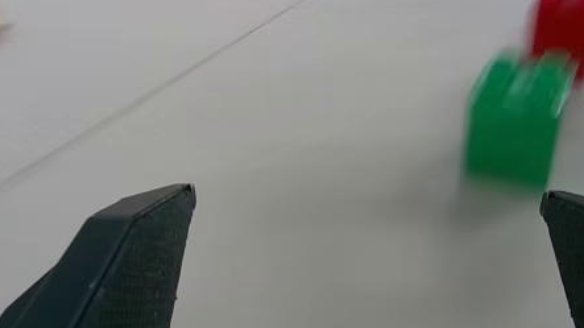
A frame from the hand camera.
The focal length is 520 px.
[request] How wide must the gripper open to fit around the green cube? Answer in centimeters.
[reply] 3 cm
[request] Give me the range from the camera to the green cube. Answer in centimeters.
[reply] 20 cm
